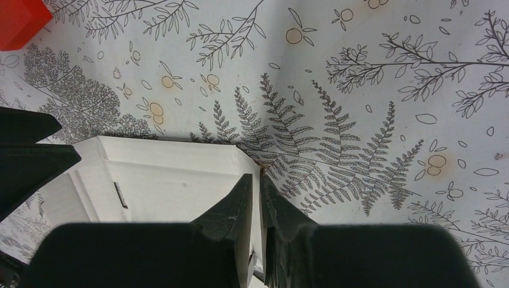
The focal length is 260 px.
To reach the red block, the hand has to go left.
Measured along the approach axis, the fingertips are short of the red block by 9.1 cm.
